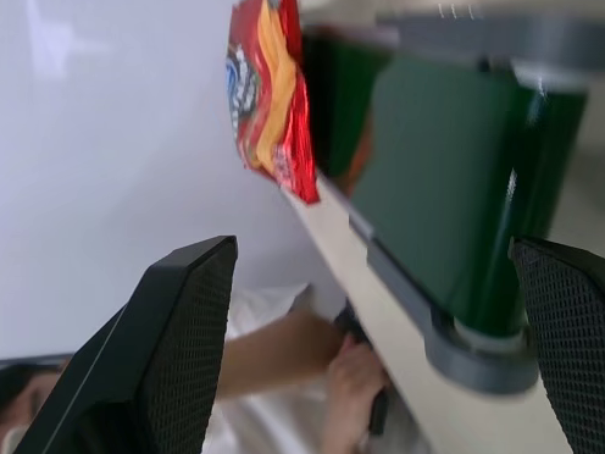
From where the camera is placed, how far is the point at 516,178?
12.3 centimetres

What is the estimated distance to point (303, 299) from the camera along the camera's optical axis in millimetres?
840

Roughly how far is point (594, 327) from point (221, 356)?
0.209ft

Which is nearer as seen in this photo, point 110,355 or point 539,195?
point 110,355

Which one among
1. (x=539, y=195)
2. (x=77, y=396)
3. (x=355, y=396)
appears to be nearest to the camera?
(x=77, y=396)

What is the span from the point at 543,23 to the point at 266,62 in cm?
22.7

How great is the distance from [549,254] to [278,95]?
234 mm

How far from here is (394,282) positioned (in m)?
0.198

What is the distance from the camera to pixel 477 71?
0.129 meters

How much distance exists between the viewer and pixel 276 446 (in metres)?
0.689

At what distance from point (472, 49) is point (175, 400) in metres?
0.117

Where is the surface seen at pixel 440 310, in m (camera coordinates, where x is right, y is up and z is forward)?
(0.047, -0.029, 0.163)

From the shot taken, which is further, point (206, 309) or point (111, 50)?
point (111, 50)

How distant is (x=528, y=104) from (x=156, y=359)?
10.3cm

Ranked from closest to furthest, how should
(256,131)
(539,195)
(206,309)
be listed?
(206,309), (539,195), (256,131)

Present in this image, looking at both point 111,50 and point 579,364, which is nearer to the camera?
point 579,364

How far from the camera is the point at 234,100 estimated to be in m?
0.424

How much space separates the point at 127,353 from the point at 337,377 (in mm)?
653

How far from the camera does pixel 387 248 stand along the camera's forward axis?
0.209m

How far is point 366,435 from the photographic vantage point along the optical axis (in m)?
0.659

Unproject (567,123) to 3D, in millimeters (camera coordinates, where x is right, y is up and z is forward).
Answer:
(67, 26, 116)

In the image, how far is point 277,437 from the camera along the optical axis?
0.696 metres

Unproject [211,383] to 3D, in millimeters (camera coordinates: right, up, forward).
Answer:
(-16, -27, 85)
